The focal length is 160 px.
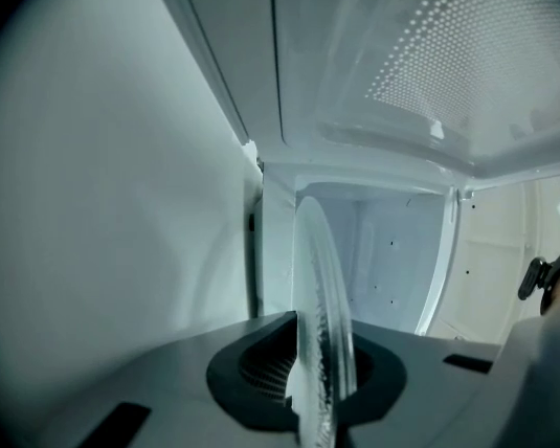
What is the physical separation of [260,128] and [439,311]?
11.41 inches

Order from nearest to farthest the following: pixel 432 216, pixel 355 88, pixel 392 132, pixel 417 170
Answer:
pixel 355 88 → pixel 392 132 → pixel 417 170 → pixel 432 216

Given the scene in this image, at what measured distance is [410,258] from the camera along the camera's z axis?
18.7 cm

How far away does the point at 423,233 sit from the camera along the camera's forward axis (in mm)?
160

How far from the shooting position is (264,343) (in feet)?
0.23

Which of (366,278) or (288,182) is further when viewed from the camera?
(366,278)

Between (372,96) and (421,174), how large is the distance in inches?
3.96

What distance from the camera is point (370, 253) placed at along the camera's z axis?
13.21 inches

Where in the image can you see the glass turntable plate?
(321, 330)

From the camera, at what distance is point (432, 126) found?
2.27 inches

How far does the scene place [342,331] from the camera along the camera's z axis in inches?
2.59

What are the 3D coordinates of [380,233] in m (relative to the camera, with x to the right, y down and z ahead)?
(0.213, 0.020, 0.295)

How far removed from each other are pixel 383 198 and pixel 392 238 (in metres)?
0.08

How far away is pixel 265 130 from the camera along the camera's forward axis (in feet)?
0.27

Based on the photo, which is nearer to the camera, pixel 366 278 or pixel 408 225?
pixel 408 225

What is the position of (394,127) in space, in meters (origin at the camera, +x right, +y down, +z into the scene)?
(0.063, -0.057, 0.069)

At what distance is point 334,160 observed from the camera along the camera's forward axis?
0.11 m

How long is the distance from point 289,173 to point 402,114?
91 millimetres
